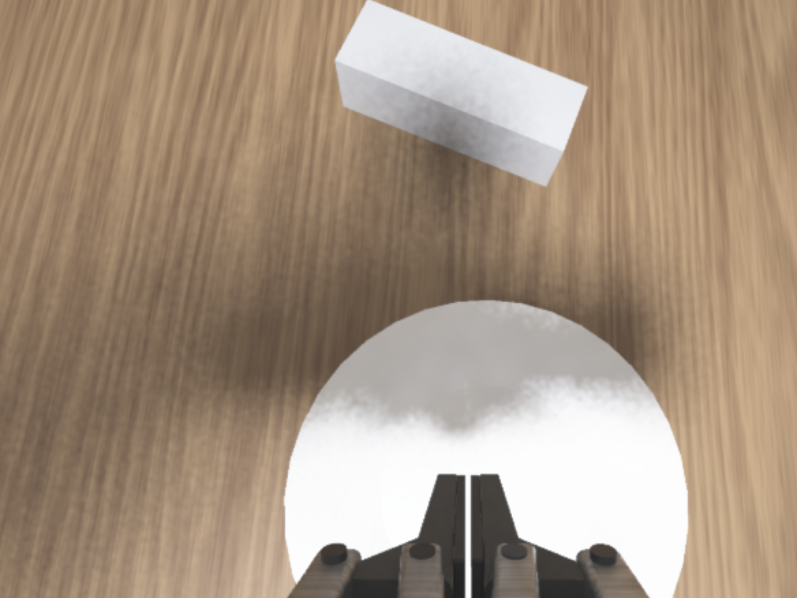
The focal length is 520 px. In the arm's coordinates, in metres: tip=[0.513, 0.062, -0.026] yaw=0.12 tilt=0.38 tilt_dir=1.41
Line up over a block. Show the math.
Block: pixel (457, 92)
Spot straight below the gripper: (449, 500)
Offset right in the picture ~ 0.000 m
Offset up in the picture ~ 0.156 m
Picture right, in the arm's axes = (cos(yaw), sin(yaw)) = (cos(0.12), sin(0.12)) = (0.993, 0.120)
Picture up, in the arm's axes = (-sin(yaw), cos(yaw)) = (-0.120, 0.993)
Move = offset right * picture right + offset up * picture up = 0.000 * (0.993, 0.120) + 0.156 * (-0.120, 0.993) = (-0.019, 0.155) m
Target = tip + move = (0.513, 0.062) + (-0.019, 0.155) = (0.494, 0.217) m
Length of the move = sqrt((-0.019)**2 + 0.155**2) = 0.156 m
Lined up before moving (within 0.02 m)? 0.156 >= 0.02, so no
